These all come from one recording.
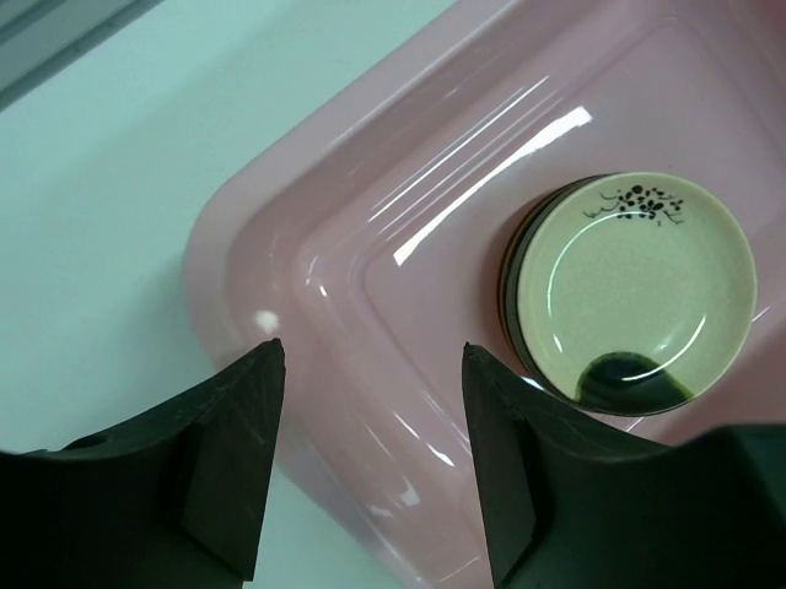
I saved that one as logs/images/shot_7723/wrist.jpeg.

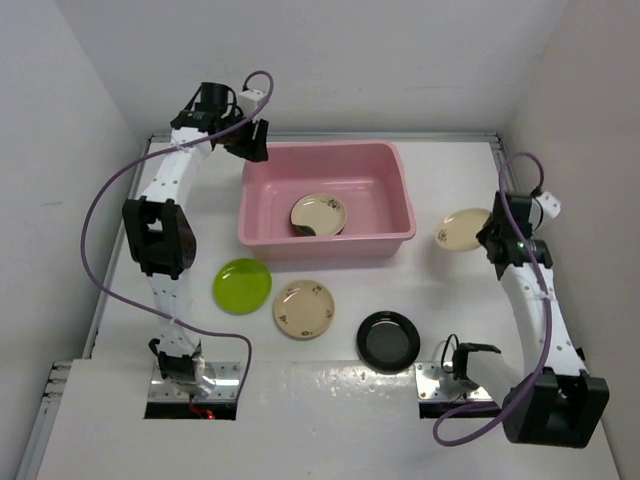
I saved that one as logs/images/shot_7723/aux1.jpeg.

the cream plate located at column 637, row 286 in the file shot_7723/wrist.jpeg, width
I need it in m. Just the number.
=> 0.163
